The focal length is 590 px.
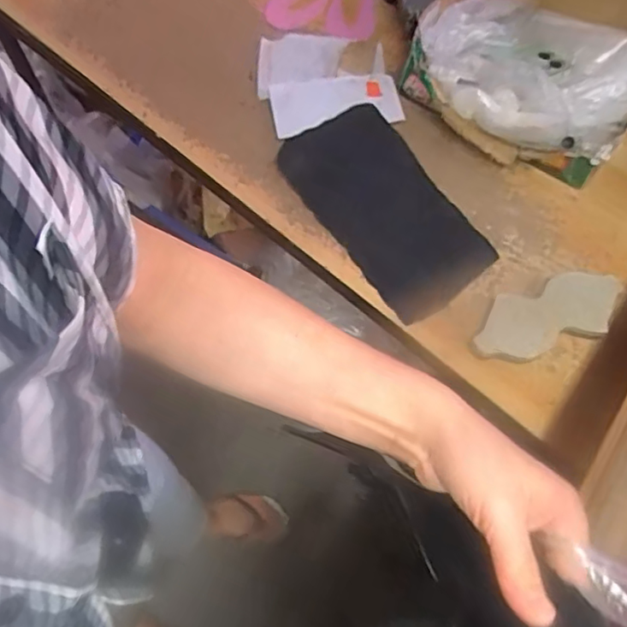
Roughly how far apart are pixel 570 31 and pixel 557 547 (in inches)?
30.91

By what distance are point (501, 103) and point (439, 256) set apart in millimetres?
235

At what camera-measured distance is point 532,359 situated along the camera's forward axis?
678 millimetres

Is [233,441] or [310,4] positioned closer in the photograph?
[310,4]

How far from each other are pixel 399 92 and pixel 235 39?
0.960 feet

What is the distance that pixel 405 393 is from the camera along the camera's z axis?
33.1 cm

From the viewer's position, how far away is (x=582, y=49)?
81.8 centimetres

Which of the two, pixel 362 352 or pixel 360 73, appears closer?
pixel 362 352

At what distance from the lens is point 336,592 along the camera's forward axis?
3.831 feet

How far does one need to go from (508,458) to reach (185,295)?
204mm

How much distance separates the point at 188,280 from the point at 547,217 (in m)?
0.58

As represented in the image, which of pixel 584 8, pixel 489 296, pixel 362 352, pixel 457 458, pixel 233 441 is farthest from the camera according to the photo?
pixel 233 441

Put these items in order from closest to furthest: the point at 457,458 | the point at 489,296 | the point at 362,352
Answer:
the point at 457,458 → the point at 362,352 → the point at 489,296

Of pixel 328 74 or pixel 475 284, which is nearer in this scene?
pixel 475 284

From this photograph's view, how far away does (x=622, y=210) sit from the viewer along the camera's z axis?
777 mm

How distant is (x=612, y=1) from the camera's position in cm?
81.0

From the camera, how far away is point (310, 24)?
952 mm

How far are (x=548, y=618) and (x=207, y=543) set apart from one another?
41.06 inches

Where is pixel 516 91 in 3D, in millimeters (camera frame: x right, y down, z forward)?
(271, -296, 792)

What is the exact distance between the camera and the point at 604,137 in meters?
0.76

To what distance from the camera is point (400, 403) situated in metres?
0.33

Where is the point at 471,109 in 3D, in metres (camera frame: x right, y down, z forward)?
(0.208, -0.268, 0.778)

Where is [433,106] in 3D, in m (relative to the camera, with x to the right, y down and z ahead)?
(0.164, -0.284, 0.812)
